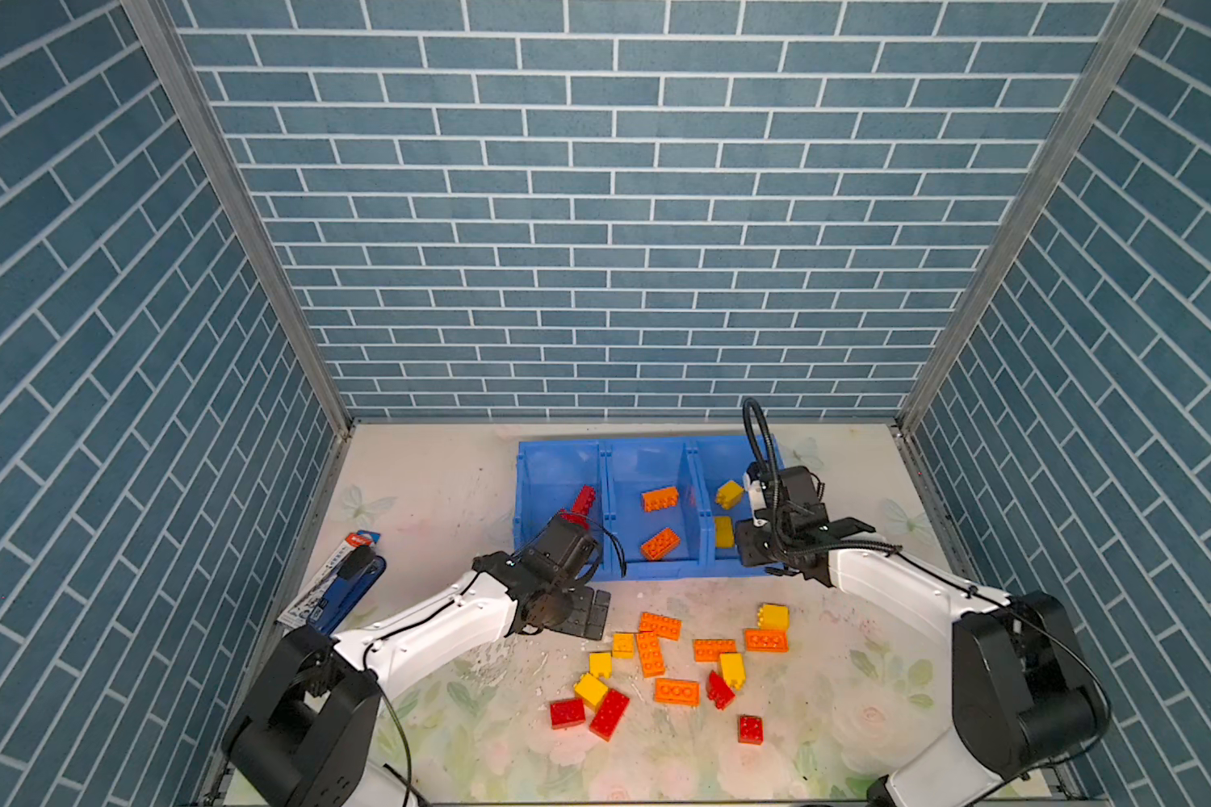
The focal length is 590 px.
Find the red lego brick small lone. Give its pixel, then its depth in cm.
(749, 729), 83.6 cm
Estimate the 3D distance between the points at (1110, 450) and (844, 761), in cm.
54.3
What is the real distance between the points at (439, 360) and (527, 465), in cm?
30.2
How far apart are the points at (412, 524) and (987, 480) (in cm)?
102.5
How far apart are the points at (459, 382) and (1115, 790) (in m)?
1.221
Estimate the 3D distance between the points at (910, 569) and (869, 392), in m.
0.750
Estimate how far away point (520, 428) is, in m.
1.240
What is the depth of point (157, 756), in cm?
75.7
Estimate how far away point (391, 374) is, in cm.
119.3
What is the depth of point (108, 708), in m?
0.681
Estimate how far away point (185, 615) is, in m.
0.806
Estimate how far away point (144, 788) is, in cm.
73.6
